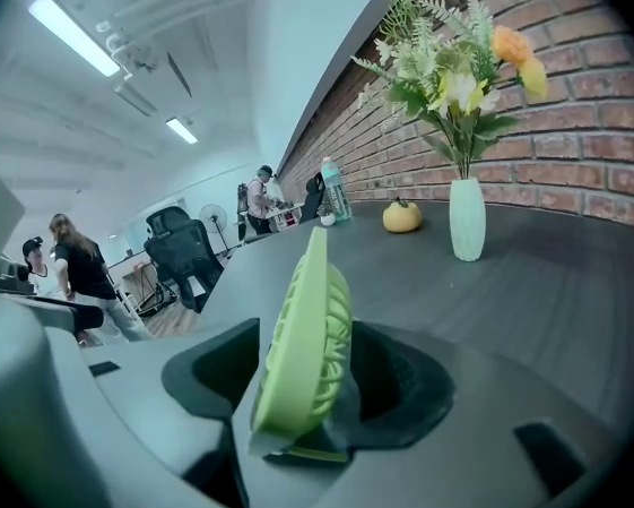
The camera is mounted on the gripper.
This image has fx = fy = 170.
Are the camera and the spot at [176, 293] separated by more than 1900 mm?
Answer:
Yes
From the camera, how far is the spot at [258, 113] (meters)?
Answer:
Around 2.294 m.
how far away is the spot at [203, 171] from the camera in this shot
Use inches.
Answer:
I'd say 138.1 in.
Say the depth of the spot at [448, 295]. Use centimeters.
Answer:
It's about 19.4 cm away.
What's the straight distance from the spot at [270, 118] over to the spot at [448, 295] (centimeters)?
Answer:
Close to 242.2 cm.
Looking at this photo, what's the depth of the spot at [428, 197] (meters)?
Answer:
Its depth is about 0.577 m.
